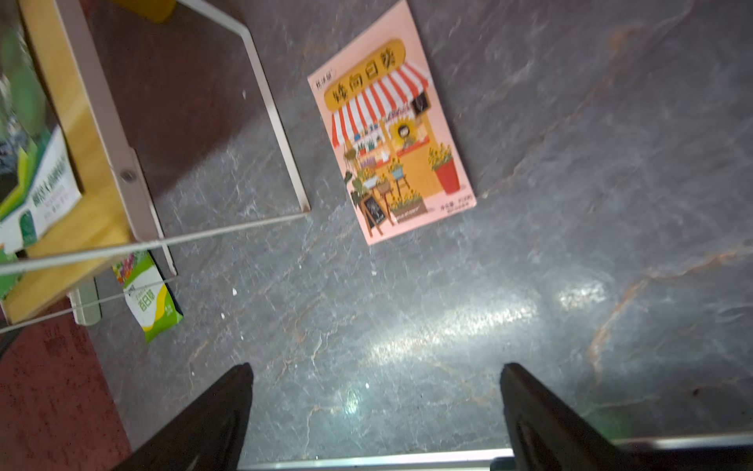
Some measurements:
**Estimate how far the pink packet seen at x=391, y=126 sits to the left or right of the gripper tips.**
Looks like 1.6 centimeters to the right.

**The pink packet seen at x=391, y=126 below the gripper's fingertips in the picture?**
No.

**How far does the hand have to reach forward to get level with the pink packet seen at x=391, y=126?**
It's 19.7 centimeters.

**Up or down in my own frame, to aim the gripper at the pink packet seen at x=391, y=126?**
You'd move up.

